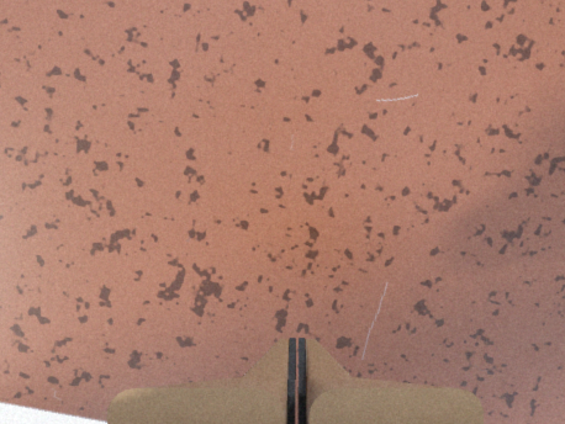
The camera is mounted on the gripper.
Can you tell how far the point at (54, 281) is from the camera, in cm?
22
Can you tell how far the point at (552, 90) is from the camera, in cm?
20
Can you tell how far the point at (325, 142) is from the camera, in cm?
21
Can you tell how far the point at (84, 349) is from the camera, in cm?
22
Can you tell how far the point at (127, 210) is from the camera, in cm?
21
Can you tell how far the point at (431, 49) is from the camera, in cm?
20
